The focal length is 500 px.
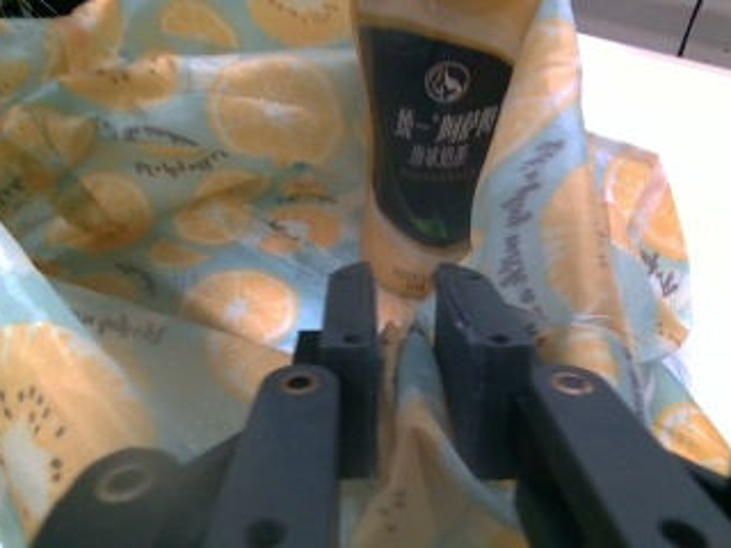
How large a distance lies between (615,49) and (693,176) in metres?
0.20

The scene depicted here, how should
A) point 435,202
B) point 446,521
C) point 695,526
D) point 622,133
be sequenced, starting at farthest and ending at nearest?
point 622,133
point 435,202
point 446,521
point 695,526

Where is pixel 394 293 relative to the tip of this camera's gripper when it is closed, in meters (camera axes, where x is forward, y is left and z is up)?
(0.102, -0.005, -0.002)

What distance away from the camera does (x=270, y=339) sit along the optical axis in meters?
0.21

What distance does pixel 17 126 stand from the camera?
0.649 ft

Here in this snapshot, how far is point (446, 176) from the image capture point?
0.18 m

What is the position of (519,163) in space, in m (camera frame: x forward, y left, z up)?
(0.124, -0.038, 0.028)

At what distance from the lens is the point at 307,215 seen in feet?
0.82

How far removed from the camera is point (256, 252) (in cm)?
23.6

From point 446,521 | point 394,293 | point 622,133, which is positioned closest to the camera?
point 446,521

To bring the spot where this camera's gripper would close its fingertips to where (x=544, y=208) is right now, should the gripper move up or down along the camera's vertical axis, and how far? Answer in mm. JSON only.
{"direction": "up", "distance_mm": 21}

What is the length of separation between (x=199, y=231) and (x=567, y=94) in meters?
0.18

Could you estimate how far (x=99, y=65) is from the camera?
20.8 cm

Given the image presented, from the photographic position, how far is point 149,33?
8.31 inches

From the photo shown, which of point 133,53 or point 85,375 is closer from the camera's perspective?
point 85,375

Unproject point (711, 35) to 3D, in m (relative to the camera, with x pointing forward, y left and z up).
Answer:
(1.236, -0.862, 0.595)

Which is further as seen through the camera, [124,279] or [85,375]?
[124,279]

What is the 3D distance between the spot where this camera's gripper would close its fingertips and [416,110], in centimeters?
7.9

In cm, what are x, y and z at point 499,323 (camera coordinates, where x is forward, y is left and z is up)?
(7.9, -2.1, -0.8)

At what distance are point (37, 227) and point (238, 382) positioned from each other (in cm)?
11.9

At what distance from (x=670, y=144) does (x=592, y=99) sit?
71mm

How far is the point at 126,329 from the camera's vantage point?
0.666 ft

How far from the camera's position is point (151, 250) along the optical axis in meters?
0.23

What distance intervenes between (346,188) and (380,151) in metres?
0.07

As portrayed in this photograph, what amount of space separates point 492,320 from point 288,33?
179 mm

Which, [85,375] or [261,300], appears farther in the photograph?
[261,300]

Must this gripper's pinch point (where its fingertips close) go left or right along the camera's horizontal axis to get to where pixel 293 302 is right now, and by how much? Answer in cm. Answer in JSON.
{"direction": "left", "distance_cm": 3.9}
